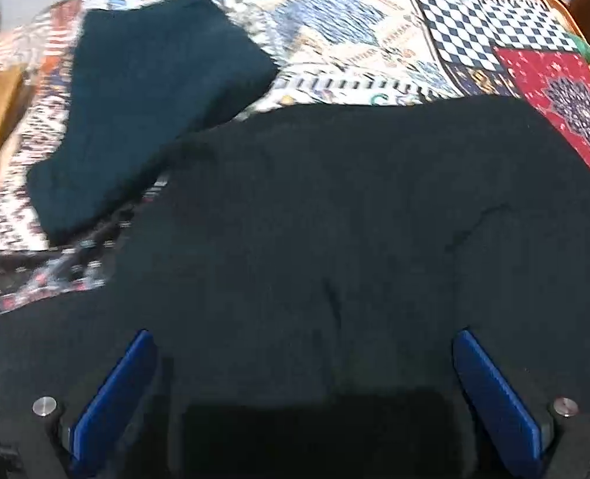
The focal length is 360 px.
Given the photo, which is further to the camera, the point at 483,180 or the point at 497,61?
the point at 497,61

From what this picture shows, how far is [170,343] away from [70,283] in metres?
0.169

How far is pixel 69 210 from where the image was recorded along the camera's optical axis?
0.263m

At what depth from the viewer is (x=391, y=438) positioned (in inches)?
4.29

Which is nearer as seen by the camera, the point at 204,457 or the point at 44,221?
the point at 204,457

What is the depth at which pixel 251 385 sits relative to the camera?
0.416 ft

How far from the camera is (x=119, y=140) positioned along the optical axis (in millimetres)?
279

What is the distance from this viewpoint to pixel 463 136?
0.182 meters

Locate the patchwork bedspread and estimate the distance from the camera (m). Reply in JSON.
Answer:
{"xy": [420, 16], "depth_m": 0.310}

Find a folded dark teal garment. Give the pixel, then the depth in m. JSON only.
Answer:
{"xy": [151, 109], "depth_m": 0.285}

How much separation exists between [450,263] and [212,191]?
0.391ft

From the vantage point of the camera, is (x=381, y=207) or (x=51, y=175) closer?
(x=381, y=207)

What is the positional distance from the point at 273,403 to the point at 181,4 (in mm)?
468

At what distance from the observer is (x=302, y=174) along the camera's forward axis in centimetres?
17.0

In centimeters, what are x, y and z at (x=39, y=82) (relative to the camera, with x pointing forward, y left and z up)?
(53.6, 51.5, 30.8)

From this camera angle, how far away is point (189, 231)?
6.82 inches

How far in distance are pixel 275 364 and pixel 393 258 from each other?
65 mm

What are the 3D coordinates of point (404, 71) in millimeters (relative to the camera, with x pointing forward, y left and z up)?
(264, -90, 138)

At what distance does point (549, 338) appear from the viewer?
0.393 feet
